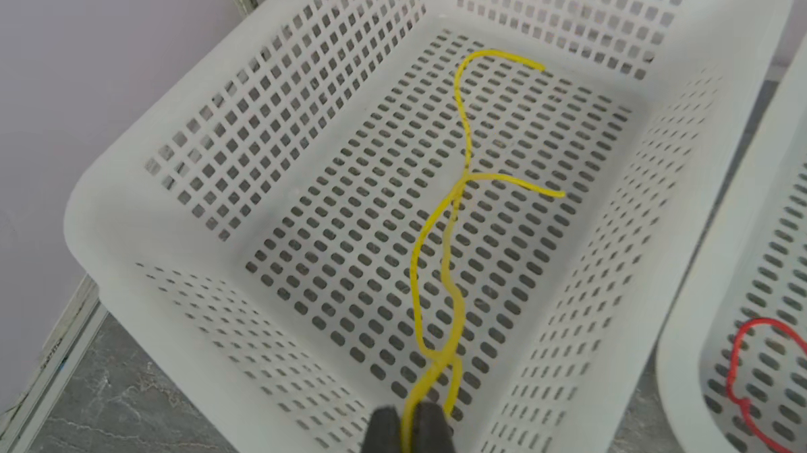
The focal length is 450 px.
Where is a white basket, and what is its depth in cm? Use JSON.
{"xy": [246, 214], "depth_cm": 32.3}
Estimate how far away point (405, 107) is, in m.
0.371
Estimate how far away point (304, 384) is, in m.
0.225
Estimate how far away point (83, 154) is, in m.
0.346
